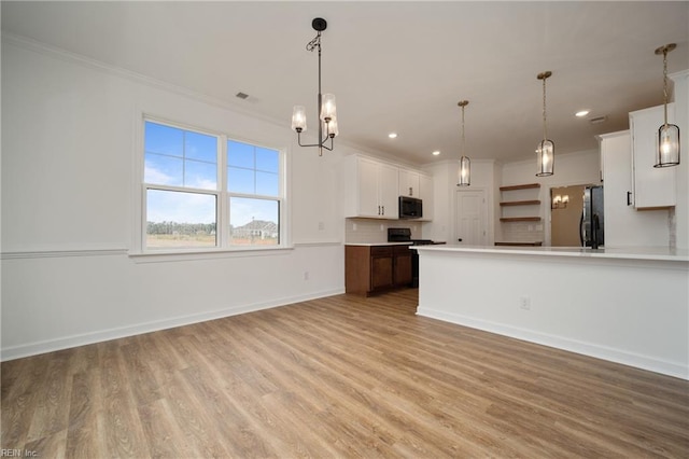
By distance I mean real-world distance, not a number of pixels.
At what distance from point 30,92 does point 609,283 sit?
541 cm

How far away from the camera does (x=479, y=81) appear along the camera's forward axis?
3.12m

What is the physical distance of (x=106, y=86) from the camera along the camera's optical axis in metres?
2.87

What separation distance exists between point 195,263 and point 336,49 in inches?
112

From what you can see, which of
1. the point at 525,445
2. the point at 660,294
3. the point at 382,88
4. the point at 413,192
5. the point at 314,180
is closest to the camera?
the point at 525,445

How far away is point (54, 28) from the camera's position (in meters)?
2.34

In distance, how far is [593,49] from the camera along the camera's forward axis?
2.55 metres

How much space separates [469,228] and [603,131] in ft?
9.29

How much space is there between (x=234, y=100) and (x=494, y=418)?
4.13 m

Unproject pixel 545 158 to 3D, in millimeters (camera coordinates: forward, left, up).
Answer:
(2787, -2013, 707)

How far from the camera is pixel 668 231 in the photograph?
133 inches

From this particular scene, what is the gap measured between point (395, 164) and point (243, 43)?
12.7ft

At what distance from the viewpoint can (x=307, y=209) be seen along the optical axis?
15.1 ft

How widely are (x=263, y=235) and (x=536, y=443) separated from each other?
3.67 m

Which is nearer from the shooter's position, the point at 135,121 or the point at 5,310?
the point at 5,310

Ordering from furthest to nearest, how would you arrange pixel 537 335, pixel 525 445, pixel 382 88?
1. pixel 382 88
2. pixel 537 335
3. pixel 525 445

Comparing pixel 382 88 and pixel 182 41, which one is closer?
pixel 182 41

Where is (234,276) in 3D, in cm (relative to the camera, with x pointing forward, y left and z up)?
(374, 149, -63)

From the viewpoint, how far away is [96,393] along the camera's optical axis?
6.20 ft

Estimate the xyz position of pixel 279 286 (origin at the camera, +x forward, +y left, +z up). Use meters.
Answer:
(4.20, 0.98, -0.85)

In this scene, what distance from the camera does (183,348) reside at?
261 cm

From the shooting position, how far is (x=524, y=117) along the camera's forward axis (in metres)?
4.12

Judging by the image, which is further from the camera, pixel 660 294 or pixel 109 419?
pixel 660 294
